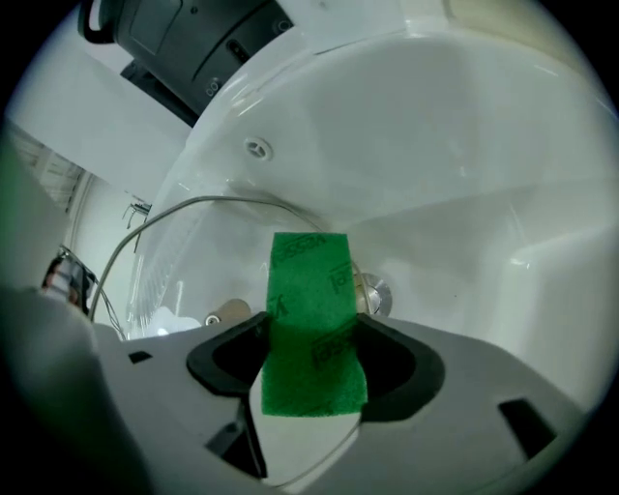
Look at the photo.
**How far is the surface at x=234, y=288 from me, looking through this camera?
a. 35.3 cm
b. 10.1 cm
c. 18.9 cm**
c.

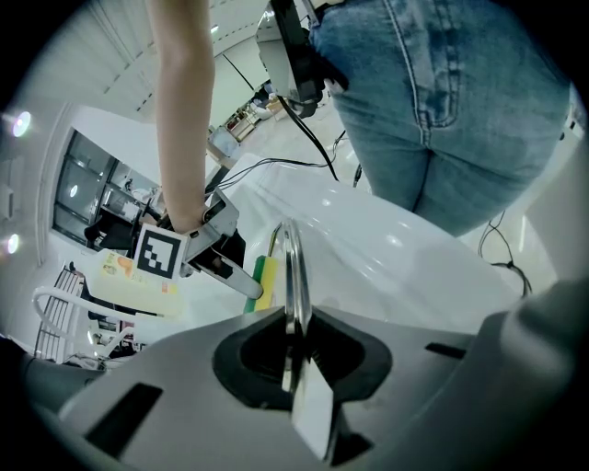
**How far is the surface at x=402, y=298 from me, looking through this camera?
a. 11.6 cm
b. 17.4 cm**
a.

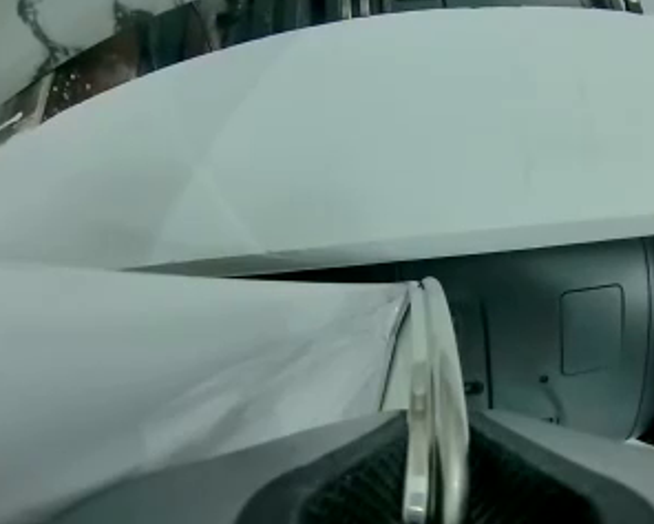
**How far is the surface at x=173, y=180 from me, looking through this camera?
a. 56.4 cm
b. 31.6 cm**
b.

